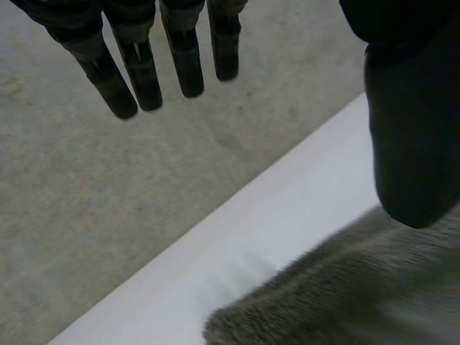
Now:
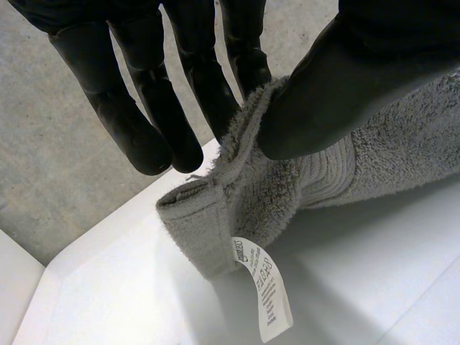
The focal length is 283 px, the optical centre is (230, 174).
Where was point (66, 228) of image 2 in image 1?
[36, 331]
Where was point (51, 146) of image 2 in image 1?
[25, 242]
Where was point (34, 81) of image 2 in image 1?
[12, 177]
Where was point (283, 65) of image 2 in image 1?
[272, 141]
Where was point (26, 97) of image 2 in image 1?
[2, 194]
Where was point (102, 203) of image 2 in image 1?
[78, 299]
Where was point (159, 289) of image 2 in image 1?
out of view
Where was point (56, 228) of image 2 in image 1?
[24, 332]
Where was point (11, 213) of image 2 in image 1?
out of view
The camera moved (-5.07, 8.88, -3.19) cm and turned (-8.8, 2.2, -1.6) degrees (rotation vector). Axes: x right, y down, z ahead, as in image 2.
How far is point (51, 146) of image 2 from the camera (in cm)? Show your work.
Match in image 1: (25, 242)
Lens distortion: small
Without the rotation = (25, 242) rotated by (8.8, -2.2, 1.6) degrees = (12, 193)
Disparity in y = 193 - 146 = 47 px
Pixels from centre = 193 - 174 = 19 px
Depth = (focal length · move down - pixels from centre · move ahead) / disparity = (283 · 8.88 - 19 · (-3.19)) / 47 = (2513.04 - (-60.61)) / 47 = 2573.65 / 47 = 54.8 cm
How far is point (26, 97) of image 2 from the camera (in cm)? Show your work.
Match in image 1: (2, 194)
Lens distortion: small
Without the rotation = (2, 194) rotated by (8.8, -2.2, 1.6) degrees = (-17, 144)
Disparity in y = 144 - 97 = 47 px
Pixels from centre = 144 - 174 = -30 px
Depth = (focal length · move down - pixels from centre · move ahead) / disparity = (283 · 8.88 - (-30) · (-3.19)) / 47 = (2513.04 - 95.7) / 47 = 2417.34 / 47 = 51.4 cm
